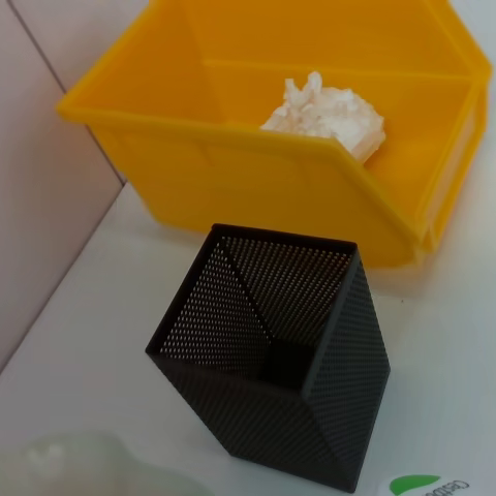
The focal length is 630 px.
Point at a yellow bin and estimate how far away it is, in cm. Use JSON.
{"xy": [176, 100], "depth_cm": 45.2}
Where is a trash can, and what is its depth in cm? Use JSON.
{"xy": [268, 341], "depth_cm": 36.1}
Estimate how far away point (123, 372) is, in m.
0.391
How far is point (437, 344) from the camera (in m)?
0.346
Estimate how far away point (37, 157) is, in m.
0.425
